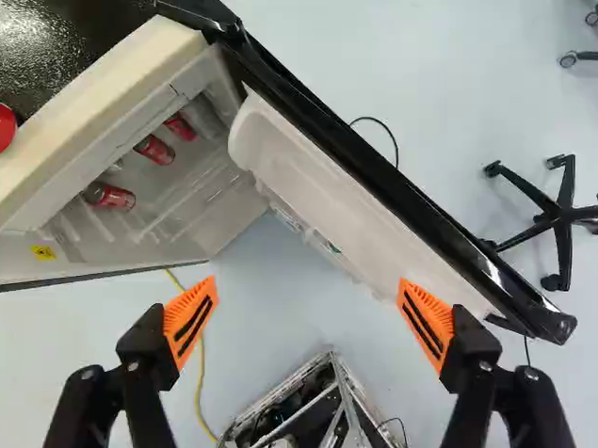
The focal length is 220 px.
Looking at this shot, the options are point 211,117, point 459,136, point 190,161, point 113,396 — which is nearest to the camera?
point 113,396

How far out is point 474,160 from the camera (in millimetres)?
1056

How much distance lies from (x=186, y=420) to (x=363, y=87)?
170.3cm

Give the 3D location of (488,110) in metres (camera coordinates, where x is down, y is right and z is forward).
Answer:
(-0.559, 0.932, 1.084)

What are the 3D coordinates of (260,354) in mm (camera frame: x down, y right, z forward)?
(566, -168, 954)

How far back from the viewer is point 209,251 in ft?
3.13

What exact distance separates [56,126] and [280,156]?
26.4 cm

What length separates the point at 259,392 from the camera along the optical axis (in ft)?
3.07

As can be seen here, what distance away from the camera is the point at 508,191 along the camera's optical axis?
1.04 m

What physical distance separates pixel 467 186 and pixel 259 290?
1.08 m

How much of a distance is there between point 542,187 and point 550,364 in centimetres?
83.7

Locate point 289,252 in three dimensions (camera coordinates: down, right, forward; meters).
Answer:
(0.131, -0.042, 1.009)

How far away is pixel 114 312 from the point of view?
3.194ft

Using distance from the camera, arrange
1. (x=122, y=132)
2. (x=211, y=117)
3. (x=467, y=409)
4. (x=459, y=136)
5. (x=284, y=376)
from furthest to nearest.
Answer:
(x=459, y=136), (x=284, y=376), (x=211, y=117), (x=122, y=132), (x=467, y=409)

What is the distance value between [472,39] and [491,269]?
1.52 m

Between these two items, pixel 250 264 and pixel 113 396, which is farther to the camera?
pixel 250 264

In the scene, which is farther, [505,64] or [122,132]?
[505,64]

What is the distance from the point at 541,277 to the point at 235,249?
1.43 m

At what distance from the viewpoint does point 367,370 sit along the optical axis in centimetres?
94.0

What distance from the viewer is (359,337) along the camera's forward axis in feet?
3.15

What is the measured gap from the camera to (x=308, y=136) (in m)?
0.25

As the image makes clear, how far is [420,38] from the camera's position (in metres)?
1.13
